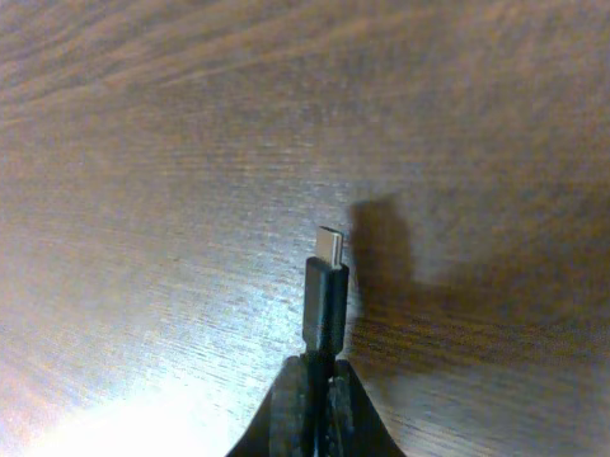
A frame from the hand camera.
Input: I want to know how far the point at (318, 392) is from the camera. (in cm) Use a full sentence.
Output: The camera depth at the point at (318, 392) is 8.5 centimeters.
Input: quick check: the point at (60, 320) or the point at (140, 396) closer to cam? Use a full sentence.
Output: Between the point at (140, 396) and the point at (60, 320), the nearer to the camera turns out to be the point at (140, 396).
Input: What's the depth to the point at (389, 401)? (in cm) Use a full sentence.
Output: The z-distance from the camera to the point at (389, 401) is 9.6 centimeters.
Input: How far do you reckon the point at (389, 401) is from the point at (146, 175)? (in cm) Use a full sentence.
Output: The Euclidean distance from the point at (389, 401) to the point at (146, 175) measures 10.0 centimeters.
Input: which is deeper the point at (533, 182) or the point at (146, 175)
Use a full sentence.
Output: Of the point at (533, 182) and the point at (146, 175), the camera is farther from the point at (146, 175).
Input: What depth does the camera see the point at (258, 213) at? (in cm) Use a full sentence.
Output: The distance from the camera to the point at (258, 213) comes out to 10.8 centimeters.
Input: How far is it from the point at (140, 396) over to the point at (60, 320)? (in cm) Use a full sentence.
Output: Between the point at (140, 396) and the point at (60, 320), the distance is 7.5 centimeters.
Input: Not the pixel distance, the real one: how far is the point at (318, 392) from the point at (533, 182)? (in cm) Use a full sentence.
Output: Taking depth into account, the point at (318, 392) and the point at (533, 182) are 5.7 centimeters apart.
